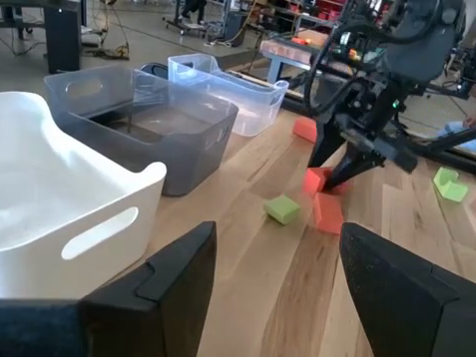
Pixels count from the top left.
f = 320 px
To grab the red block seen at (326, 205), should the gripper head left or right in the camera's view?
right
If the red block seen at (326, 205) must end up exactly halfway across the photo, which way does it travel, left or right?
left
